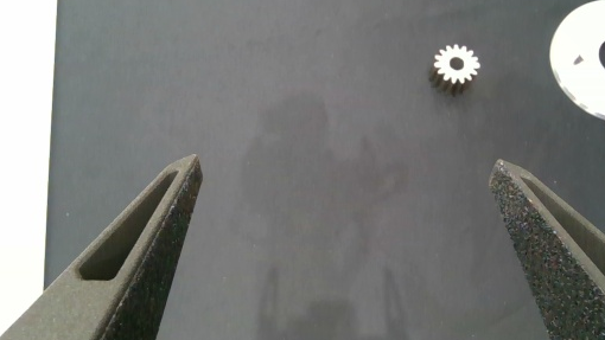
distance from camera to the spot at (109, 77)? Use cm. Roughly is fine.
The camera is 41 cm from the spot at (109, 77).
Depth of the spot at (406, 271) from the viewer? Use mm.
Estimated at 342 mm.
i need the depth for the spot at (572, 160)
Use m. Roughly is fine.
The depth is 0.36 m.
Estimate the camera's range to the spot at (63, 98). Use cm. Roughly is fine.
I'd estimate 41 cm.
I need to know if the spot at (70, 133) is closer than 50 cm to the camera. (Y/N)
Y.
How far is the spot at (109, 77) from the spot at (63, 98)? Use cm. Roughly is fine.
That's roughly 5 cm.
